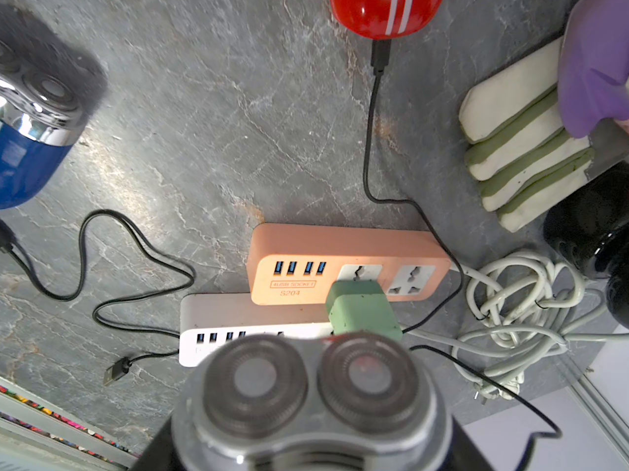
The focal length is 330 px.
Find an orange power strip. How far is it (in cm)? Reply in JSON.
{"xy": [300, 256], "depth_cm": 22.4}
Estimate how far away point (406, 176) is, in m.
0.242
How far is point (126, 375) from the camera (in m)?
0.309
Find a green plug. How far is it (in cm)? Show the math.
Location: (356, 304)
Edges: (326, 305), (393, 311)
Apparent size = √((393 - 326)² + (311 - 305)²) = 67 px
Real size ≈ 4.7 cm
Depth = focal length × real size / apparent size = 330 × 4.7 / 67 = 23.1 cm
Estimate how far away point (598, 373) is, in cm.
65.2
